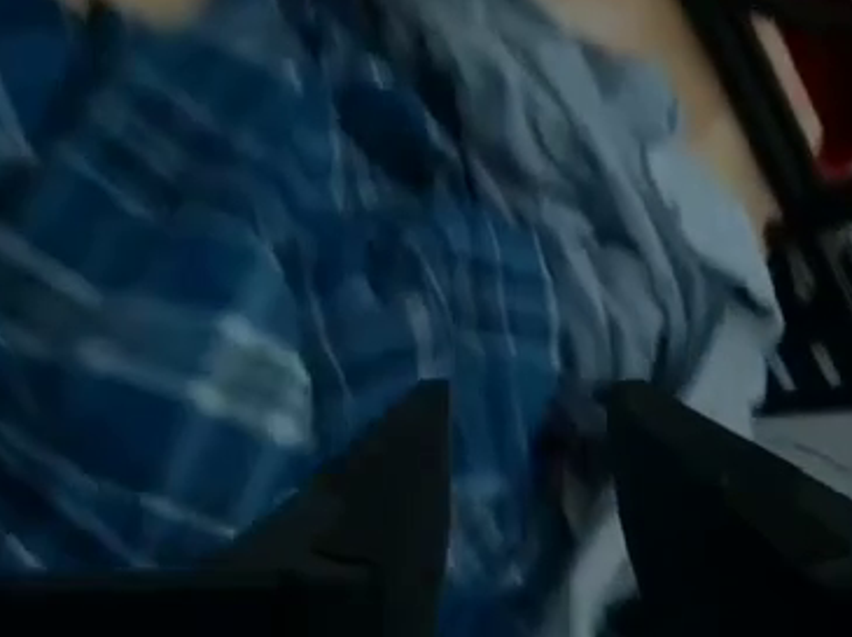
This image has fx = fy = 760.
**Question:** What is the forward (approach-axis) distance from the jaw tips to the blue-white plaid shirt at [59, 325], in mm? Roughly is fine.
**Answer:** around 68 mm

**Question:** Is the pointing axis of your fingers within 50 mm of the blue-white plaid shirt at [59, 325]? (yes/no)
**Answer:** no

